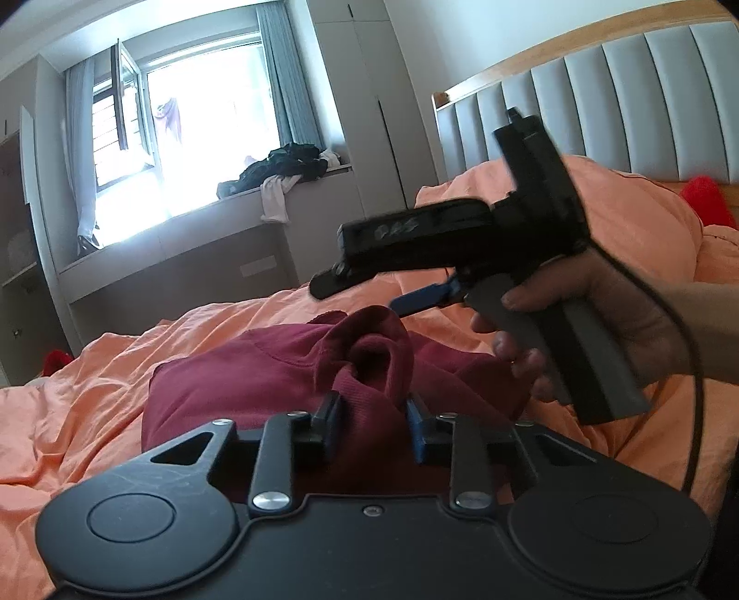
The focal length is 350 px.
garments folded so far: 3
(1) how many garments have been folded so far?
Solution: 3 garments have been folded so far.
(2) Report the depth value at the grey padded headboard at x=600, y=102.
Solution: 2.3 feet.
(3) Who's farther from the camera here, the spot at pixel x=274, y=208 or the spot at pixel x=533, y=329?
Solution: The spot at pixel x=274, y=208.
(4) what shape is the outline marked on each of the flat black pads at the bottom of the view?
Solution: round, roughly an oval
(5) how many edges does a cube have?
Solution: A cube has 12 edges.
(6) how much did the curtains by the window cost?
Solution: Can't tell, a photo doesn't show what the curtains cost.
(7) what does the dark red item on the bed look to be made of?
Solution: soft knit fabric
